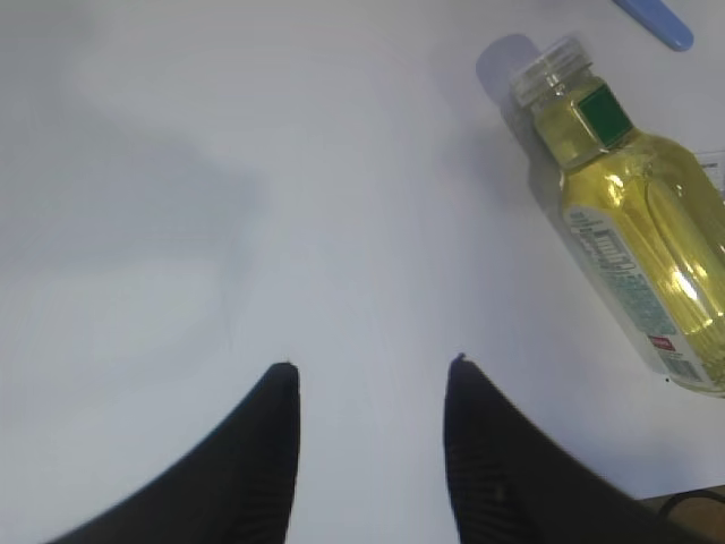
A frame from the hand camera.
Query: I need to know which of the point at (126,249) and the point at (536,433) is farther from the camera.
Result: the point at (126,249)
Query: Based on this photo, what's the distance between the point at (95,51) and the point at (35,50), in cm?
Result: 3.0 centimeters
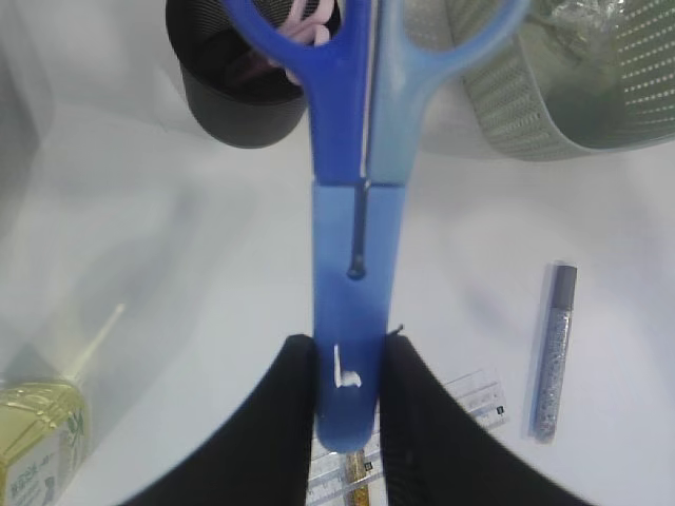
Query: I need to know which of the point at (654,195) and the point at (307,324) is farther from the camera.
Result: the point at (654,195)
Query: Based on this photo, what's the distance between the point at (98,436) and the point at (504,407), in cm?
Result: 27.3 centimeters
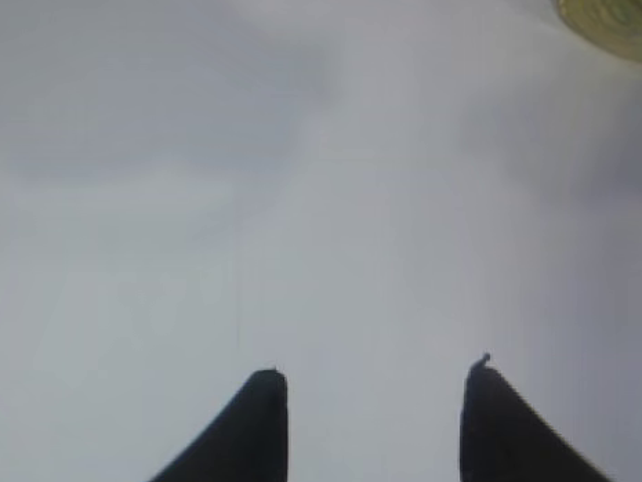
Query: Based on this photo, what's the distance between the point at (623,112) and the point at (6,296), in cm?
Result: 24.7 centimeters
